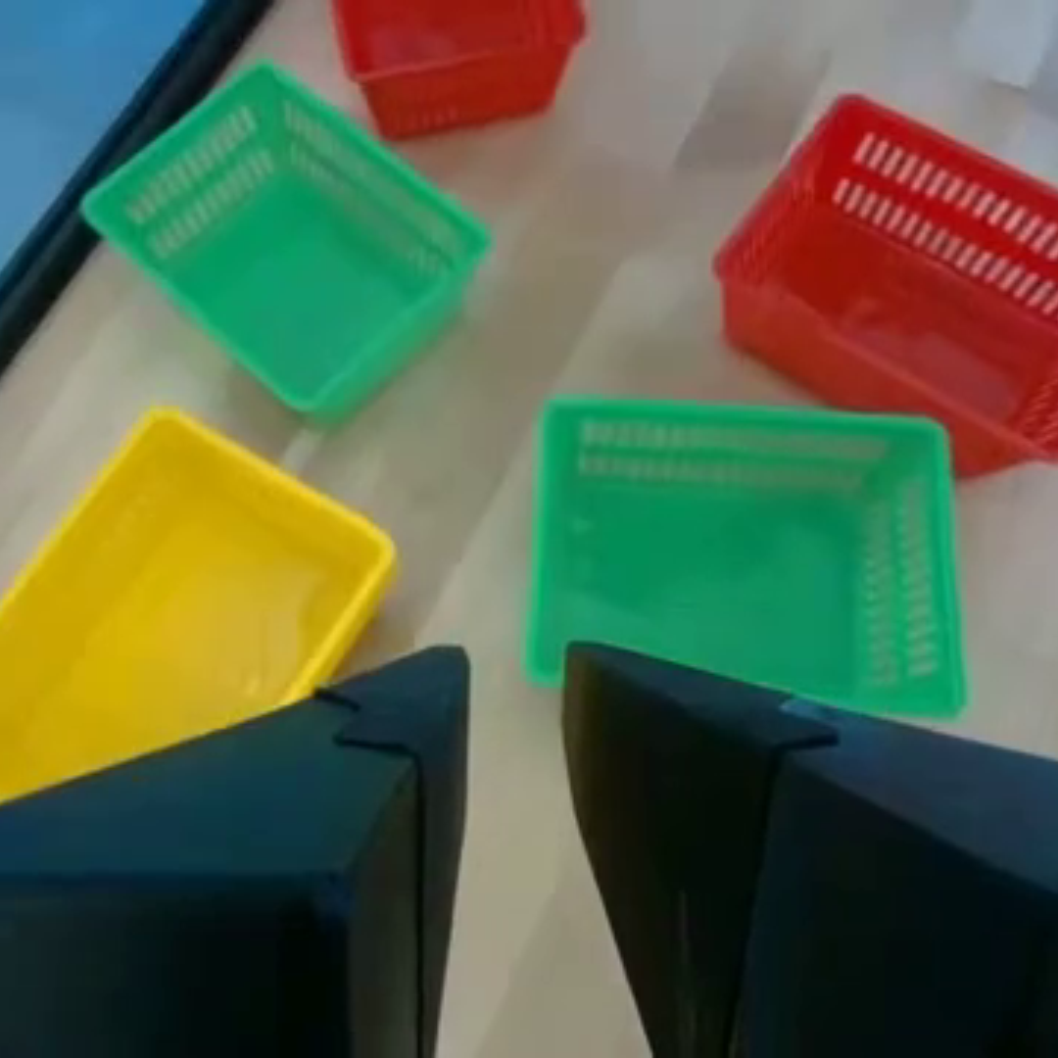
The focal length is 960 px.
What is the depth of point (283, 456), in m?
0.43
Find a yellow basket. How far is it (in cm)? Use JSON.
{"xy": [183, 615], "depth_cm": 38.9}
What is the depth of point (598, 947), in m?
0.35
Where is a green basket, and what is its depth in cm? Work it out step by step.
Location: (301, 239)
Endpoints: (204, 325), (377, 141)
Size in the image = √((377 - 204)² + (325 - 141)²) = 253 px
Physical size ≈ 11.8 cm
Distance = focal length × physical size / size in the image = 960 × 11.8 / 253 = 44.8 cm
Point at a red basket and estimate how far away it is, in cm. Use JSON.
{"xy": [947, 295], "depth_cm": 44.3}
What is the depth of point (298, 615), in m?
0.38
